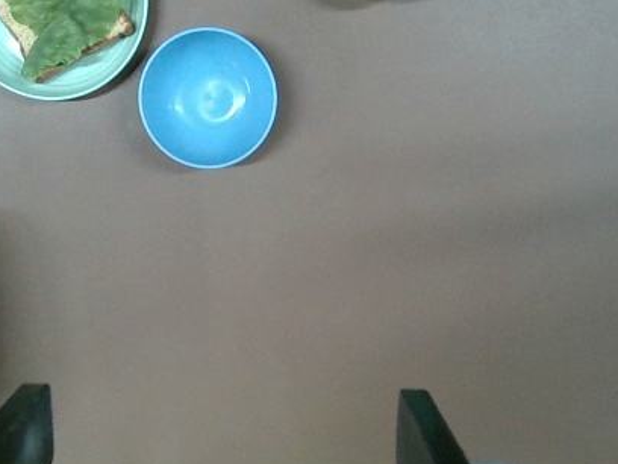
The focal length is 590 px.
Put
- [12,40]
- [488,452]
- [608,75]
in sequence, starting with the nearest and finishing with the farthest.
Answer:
[12,40]
[608,75]
[488,452]

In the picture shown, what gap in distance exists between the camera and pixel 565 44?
0.62 metres

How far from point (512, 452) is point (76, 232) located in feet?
1.86

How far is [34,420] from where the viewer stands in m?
0.14

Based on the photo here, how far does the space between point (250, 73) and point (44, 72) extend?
0.21 metres

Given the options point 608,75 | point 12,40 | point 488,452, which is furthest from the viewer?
point 488,452

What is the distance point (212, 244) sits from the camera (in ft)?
2.11

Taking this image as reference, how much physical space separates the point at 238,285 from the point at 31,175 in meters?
0.26

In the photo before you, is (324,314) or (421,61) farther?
(324,314)

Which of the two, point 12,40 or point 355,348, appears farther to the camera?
point 355,348

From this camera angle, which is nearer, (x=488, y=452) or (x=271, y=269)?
(x=271, y=269)

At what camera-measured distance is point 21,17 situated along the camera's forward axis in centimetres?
54.4

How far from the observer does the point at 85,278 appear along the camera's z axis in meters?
0.64

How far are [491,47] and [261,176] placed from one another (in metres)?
0.28

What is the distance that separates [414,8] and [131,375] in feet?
1.67

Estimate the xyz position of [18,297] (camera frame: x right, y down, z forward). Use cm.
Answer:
(-32.7, 7.5, 64.0)

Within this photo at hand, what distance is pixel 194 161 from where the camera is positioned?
575 millimetres

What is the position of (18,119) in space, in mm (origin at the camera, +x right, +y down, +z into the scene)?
(-309, -120, 597)

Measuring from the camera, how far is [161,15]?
0.59 m

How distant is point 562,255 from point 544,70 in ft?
0.67

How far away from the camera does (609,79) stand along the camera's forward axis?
0.64 m

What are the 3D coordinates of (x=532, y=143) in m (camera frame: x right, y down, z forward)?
(0.239, -0.096, 0.646)

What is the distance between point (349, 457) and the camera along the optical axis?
0.71 metres
